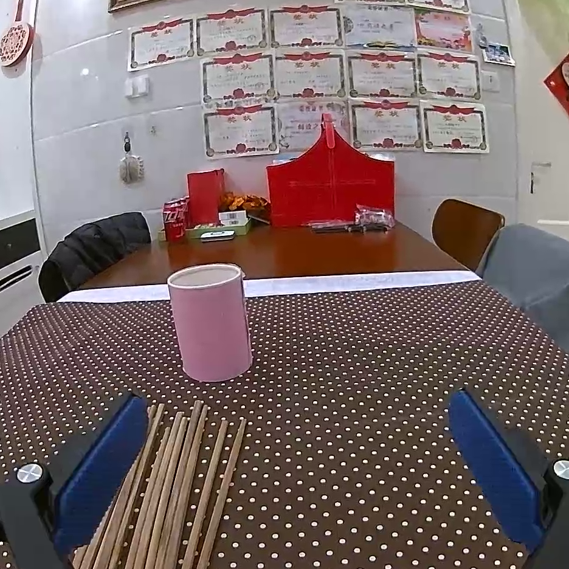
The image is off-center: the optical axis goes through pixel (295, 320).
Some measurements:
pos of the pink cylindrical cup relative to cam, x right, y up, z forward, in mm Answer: (-90, -8, 359)
